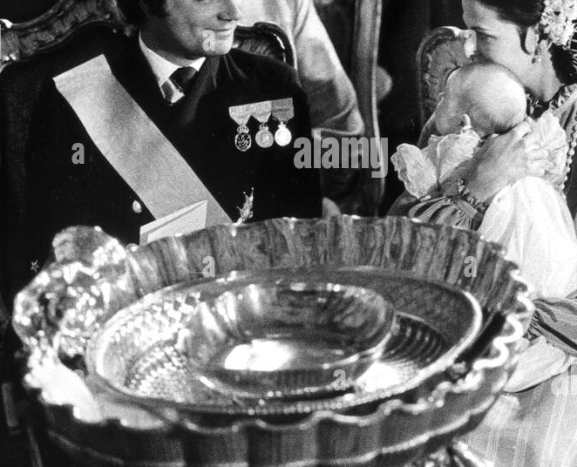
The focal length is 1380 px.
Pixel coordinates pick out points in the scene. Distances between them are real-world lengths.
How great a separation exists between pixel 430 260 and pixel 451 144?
49 centimetres

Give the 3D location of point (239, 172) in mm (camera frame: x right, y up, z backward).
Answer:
(-115, 144, -3250)

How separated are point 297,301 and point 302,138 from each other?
78 centimetres

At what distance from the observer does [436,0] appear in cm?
319

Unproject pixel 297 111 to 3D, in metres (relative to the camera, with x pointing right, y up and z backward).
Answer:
(0.02, 0.29, -3.27)

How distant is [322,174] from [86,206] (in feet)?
1.84

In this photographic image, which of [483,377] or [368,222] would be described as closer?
[483,377]

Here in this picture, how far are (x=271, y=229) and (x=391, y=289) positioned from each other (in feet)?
1.21

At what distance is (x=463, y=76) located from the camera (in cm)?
317

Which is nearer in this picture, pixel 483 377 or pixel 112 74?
pixel 483 377

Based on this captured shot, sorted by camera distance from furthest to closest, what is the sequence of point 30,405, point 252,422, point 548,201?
point 548,201 → point 30,405 → point 252,422

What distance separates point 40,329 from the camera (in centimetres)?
254

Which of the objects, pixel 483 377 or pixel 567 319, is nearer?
pixel 483 377

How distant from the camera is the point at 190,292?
8.58ft

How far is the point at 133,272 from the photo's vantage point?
2731 mm

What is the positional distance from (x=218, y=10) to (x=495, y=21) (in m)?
0.64

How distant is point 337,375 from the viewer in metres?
2.31

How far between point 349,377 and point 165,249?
2.05 ft

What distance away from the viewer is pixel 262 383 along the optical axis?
2.34 metres

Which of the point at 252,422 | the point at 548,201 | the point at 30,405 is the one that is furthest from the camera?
the point at 548,201

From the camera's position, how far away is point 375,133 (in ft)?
10.7

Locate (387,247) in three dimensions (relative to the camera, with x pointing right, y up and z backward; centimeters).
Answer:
(20, -3, -283)

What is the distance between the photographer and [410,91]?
3.23 m
